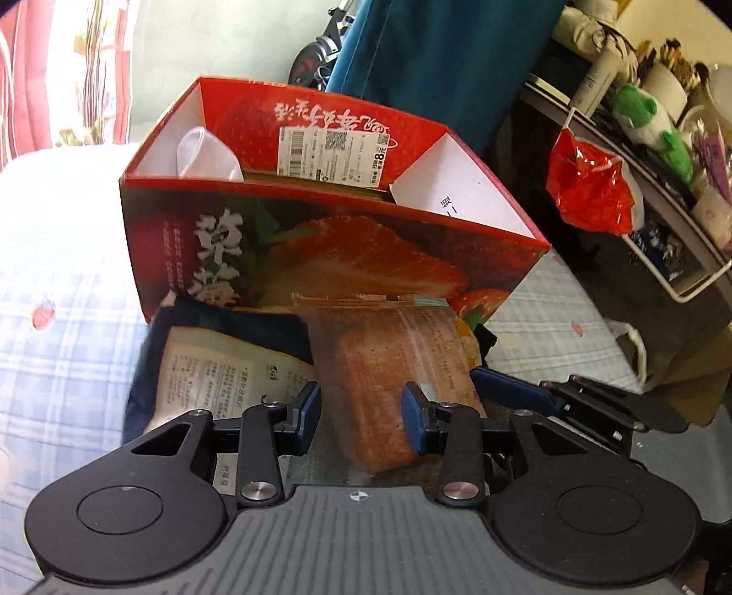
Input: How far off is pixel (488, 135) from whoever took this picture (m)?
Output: 0.508
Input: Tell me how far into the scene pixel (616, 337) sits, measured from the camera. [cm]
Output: 46.4
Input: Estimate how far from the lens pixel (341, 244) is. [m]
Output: 0.208
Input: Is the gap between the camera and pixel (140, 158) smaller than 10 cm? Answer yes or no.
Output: no
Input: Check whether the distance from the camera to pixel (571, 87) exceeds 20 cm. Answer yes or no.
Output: yes
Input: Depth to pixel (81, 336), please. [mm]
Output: 201
